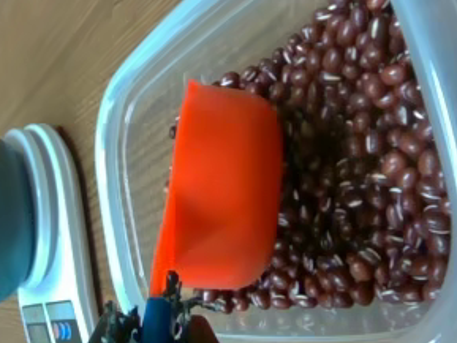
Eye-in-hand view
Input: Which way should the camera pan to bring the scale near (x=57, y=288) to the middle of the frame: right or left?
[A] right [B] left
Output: [B] left
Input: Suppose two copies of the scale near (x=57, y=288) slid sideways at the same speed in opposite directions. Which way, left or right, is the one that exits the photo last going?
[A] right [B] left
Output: [A] right
